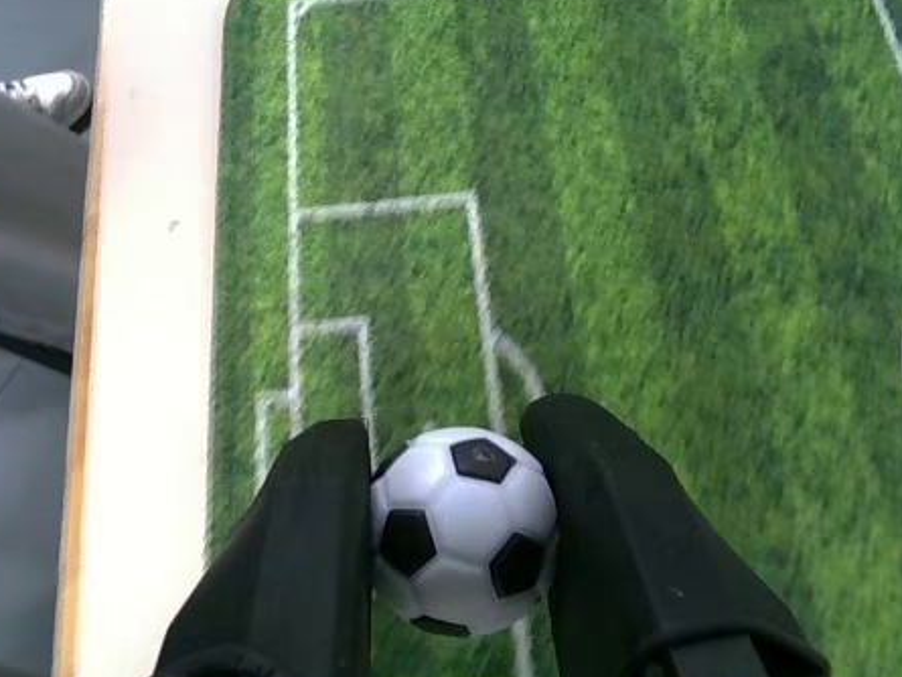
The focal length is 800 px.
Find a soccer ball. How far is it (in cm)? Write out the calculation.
Location: (467, 528)
Opposite edges: (464, 428), (464, 635)
Apparent size = 635 - 428 = 207 px
Physical size ≈ 2.2 cm
Depth = focal length × physical size / apparent size = 800 × 2.2 / 207 = 8.5 cm
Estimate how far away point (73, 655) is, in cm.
11.6
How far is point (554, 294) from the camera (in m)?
0.132
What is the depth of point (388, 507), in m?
0.083
